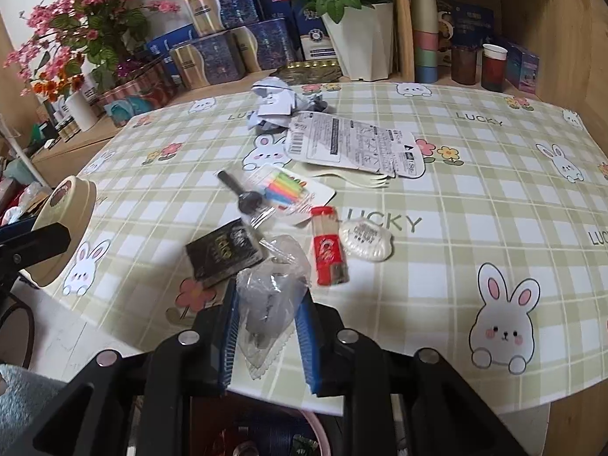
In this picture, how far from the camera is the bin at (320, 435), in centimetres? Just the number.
24.0

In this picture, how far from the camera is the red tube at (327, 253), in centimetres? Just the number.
22.4

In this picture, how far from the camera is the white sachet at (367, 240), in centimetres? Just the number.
21.7

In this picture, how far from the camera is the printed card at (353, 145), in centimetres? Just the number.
30.2

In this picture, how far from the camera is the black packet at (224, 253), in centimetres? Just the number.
24.5

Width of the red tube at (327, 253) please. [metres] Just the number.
0.026

